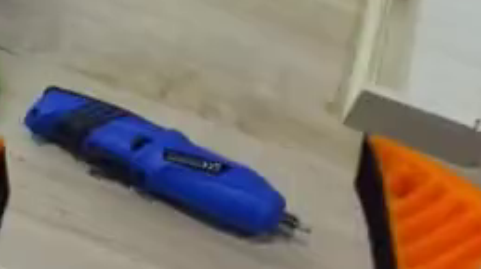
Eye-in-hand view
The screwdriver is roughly 0.052 meters across.
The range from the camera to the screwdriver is 0.491 meters.
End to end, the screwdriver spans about 0.221 meters.
